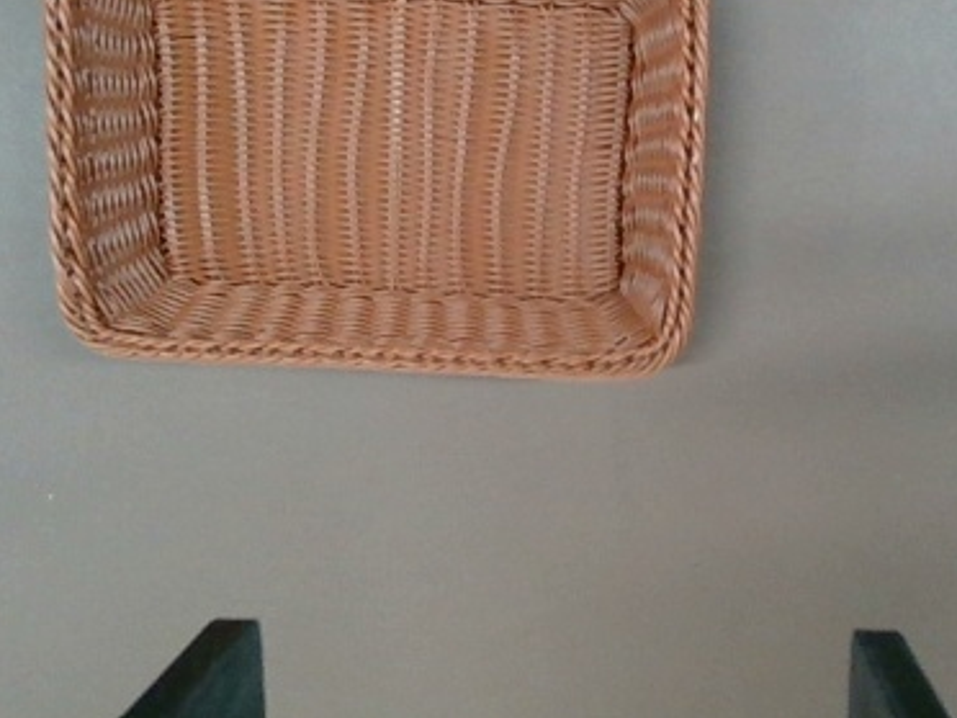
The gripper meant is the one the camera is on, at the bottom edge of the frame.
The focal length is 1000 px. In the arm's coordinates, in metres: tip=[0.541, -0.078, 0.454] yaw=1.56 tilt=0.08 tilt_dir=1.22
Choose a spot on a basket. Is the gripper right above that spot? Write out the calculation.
Basket: at (376, 335)
Spot straight below the gripper: (547, 330)
Gap right in the image ≈ -0.098 m
Gap up in the image ≈ 0.001 m
Image right, in the arm's axes = (cos(yaw), sin(yaw)) = (cos(1.56), sin(1.56)) = (0.011, 1.000)
Image up, in the arm's axes = (-sin(yaw), cos(yaw)) = (-1.000, 0.011)
Move = gap right × image right + gap up × image up = -0.098 × (0.011, 1.000) + 0.001 × (-1.000, 0.011) = (-0.002, -0.098) m
Goal = tip + move = (0.541, -0.078) + (-0.002, -0.098) = (0.539, -0.176) m
Length of the move = √((-0.002)² + (-0.098)²) = 0.098 m
Lined up (within 0.02 m)? 0.098 ≥ 0.02, so no
